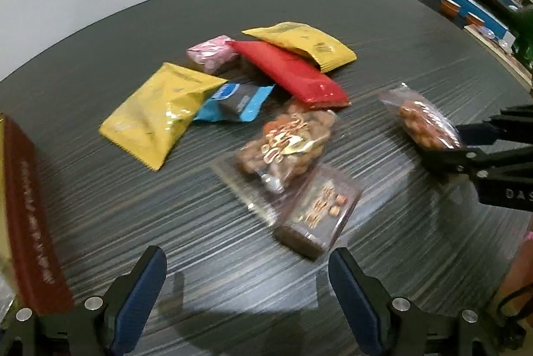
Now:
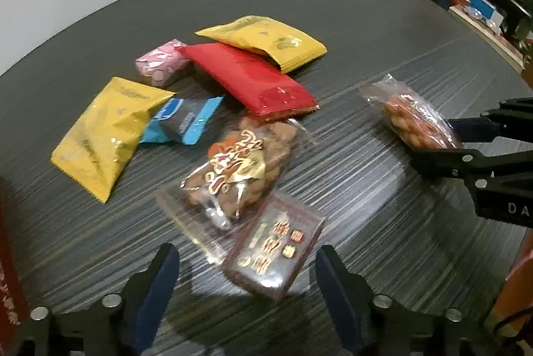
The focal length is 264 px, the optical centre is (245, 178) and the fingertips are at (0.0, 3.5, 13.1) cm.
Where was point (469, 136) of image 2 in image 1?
[473, 141]
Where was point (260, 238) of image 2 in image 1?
[311, 199]
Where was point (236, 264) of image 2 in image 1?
[290, 220]
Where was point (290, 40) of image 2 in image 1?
[327, 46]
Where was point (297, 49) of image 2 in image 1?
[333, 53]
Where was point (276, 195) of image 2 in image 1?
[323, 166]
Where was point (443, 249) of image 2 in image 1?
[447, 239]
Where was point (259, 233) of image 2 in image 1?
[310, 195]
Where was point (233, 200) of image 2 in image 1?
[285, 170]
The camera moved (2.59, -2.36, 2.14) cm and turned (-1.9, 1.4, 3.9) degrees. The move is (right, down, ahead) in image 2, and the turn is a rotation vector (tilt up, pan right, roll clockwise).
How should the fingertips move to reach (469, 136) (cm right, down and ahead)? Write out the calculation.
Match in image 1: (473, 141)
Lens distortion: too large to triangulate
Estimated depth ≈ 13.8 cm
Right of the camera ≈ 16.3 cm
Down from the camera ≈ -3.0 cm
From the fingertips = (right, down, depth) − fingertips = (16.3, -3.0, 13.8) − (0.0, 3.5, 13.1) = (16.3, -6.5, 0.7) cm
Would the fingertips close on that exact spot? no
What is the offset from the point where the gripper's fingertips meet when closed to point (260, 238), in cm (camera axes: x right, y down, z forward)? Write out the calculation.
Match in image 1: (311, 199)
Lens distortion: small
Without the rotation = (311, 199) rotated by (1.9, -1.4, -3.9) degrees = (305, 186)
Parallax in y = 186 − 238 = -52 px
Pixels from centre = 186 − 178 = 8 px
Depth = (focal length × move down − pixels from centre × move ahead) ÷ parallax = (264 × (-2.36) − 8 × 2.14) ÷ (-52) = (-623.04 − 17.12) ÷ (-52) = -640.16 ÷ (-52) = 12.3 cm
Right of the camera = (x − centre x) × depth ÷ focal length = (260 − 245) × 12.3 ÷ 264 = 0.7 cm
Down from the camera = (y − centre y) × depth ÷ focal length = (238 − 178) × 12.3 ÷ 264 = 2.8 cm
From the fingertips = (right, down, depth) − fingertips = (0.7, 2.8, 12.3) − (0.0, 3.5, 13.1) = (0.7, -0.7, -0.8) cm
Would the fingertips close on that exact spot? yes
